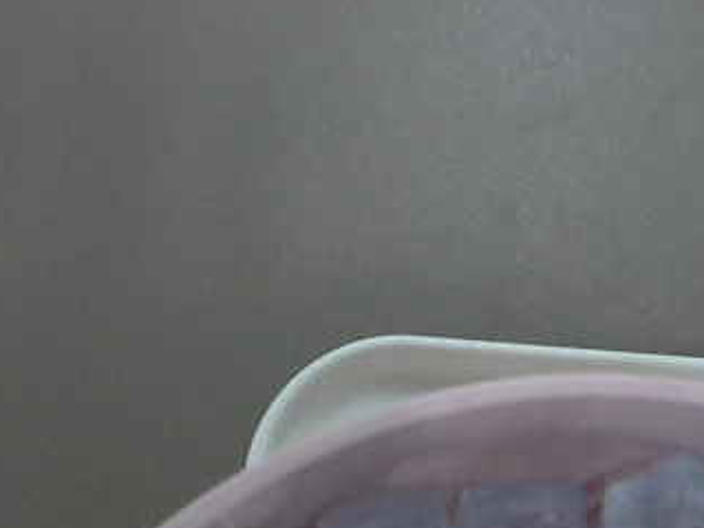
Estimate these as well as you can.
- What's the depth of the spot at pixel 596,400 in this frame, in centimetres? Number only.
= 17.8
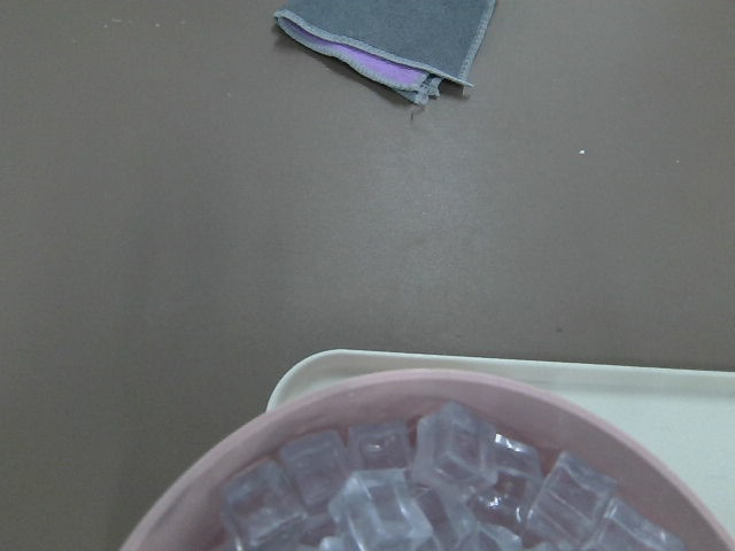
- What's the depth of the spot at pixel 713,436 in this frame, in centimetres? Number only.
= 26.6
